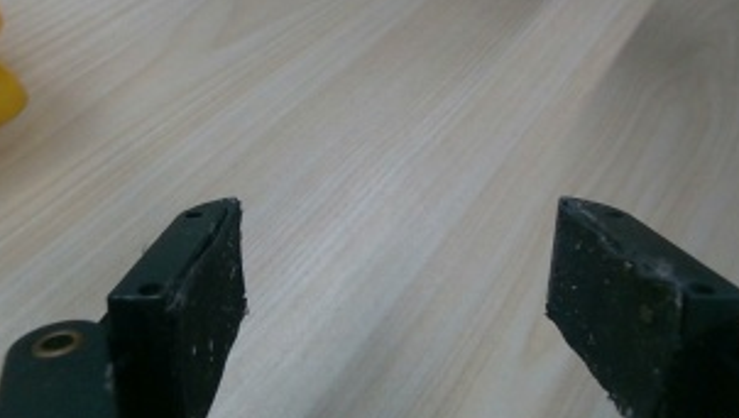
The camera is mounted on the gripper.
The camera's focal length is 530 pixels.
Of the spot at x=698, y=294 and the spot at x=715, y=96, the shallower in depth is the spot at x=698, y=294.
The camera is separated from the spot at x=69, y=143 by 7.9 in.
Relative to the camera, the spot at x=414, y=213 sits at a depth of 7.8 in.
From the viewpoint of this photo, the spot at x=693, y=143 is 9.3 in away.
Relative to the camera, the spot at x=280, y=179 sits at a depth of 7.9 in.
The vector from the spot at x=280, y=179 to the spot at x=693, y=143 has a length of 7.2 in.
